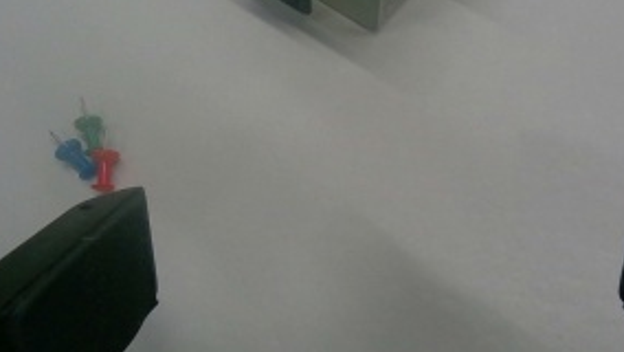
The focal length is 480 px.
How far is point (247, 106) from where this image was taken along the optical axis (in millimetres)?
175

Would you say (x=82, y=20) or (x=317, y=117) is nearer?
(x=317, y=117)

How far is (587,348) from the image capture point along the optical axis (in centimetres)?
13.5

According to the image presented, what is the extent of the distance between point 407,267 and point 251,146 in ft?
0.22

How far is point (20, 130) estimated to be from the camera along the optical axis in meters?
0.18

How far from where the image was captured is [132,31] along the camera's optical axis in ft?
0.63

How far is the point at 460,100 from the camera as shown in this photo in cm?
16.8

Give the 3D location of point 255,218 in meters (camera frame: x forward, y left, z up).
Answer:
(0.158, 0.018, -0.014)

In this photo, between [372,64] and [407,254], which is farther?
[372,64]

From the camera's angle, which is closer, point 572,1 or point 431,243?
point 431,243

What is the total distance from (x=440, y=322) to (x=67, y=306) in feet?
0.35

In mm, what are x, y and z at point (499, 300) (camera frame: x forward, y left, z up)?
(142, -58, -38)

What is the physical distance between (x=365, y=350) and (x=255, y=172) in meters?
0.07

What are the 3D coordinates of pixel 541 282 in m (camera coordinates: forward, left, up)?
(0.143, -0.071, -0.033)

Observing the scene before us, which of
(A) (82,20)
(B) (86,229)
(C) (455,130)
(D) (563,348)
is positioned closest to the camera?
(B) (86,229)

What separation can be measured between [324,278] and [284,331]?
0.02 meters

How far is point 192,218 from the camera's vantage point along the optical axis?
0.16 m

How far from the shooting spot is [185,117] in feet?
0.57

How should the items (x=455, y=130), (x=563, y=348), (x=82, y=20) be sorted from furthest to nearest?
(x=82, y=20), (x=455, y=130), (x=563, y=348)

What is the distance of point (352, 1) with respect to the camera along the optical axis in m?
0.17

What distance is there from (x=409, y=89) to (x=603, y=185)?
7.3 cm

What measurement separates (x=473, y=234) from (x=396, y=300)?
3.3 centimetres

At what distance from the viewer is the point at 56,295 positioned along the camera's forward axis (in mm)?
64
